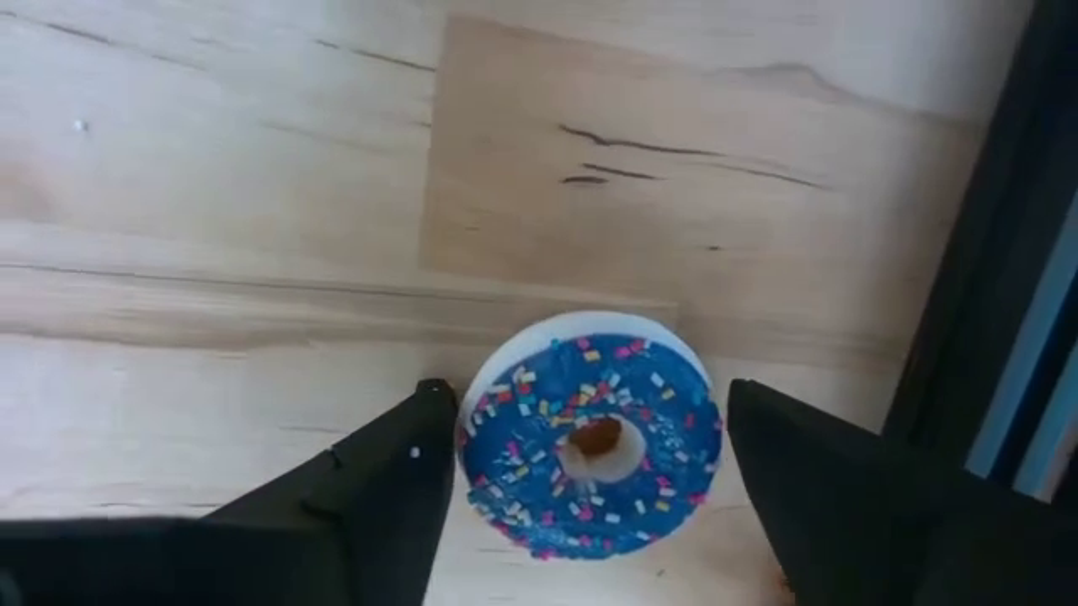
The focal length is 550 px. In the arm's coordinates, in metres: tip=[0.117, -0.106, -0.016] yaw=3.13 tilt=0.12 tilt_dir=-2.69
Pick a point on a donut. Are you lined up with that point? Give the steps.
Donut: at (556, 436)
Going straight down, the gripper lands at: (594, 399)
Error right in the picture ≈ -0.009 m
Error up in the picture ≈ 0.001 m
Picture right, in the arm's axes = (cos(yaw), sin(yaw)) = (cos(3.13), sin(3.13)) = (-1.000, 0.012)
Picture up, in the arm's axes = (-sin(yaw), cos(yaw)) = (-0.012, -1.000)
Move = error right * picture right + error up * picture up = -0.009 * (-1.000, 0.012) + 0.001 * (-0.012, -1.000) = (0.009, -0.001) m
New position = tip + move = (0.117, -0.106) + (0.009, -0.001) = (0.126, -0.107) m
Length of the move = sqrt(0.009^2 + (-0.001)^2) = 0.009 m
Lined up (within 0.02 m)? 0.009 < 0.02, so yes
